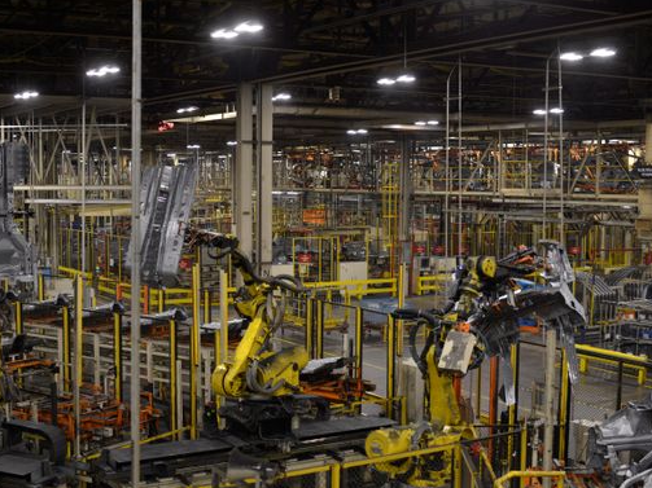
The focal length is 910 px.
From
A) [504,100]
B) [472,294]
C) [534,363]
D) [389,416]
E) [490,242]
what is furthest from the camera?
[490,242]

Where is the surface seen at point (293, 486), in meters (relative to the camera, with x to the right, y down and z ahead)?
(-0.35, 2.64, 9.81)

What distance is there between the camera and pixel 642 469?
8.78 meters

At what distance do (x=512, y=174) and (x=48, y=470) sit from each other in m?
26.6

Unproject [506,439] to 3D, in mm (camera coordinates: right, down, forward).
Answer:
(1977, 2155, 10083)

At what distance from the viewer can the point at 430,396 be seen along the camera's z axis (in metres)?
9.08

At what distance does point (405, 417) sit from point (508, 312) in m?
3.07

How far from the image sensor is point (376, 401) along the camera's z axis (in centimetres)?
1172

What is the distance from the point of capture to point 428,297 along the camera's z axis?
86.8ft

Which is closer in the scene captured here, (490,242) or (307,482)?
(307,482)

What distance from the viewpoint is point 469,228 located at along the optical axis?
110 feet

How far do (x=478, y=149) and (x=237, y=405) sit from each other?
29.3 m

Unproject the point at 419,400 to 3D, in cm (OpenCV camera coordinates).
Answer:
(108, 182, 1060)

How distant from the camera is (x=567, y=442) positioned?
33.8 ft

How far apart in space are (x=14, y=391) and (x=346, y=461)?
169 inches

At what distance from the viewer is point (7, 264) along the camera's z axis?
364 inches

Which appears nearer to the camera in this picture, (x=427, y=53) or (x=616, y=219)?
(x=427, y=53)

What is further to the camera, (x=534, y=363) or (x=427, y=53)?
(x=534, y=363)

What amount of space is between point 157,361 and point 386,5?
6107 mm

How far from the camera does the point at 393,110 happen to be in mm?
22577

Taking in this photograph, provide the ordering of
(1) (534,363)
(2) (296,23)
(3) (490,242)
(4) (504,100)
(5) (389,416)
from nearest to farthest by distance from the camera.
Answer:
(5) (389,416), (2) (296,23), (1) (534,363), (4) (504,100), (3) (490,242)

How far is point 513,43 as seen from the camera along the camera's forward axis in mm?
12466

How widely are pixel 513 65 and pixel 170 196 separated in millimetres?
11315
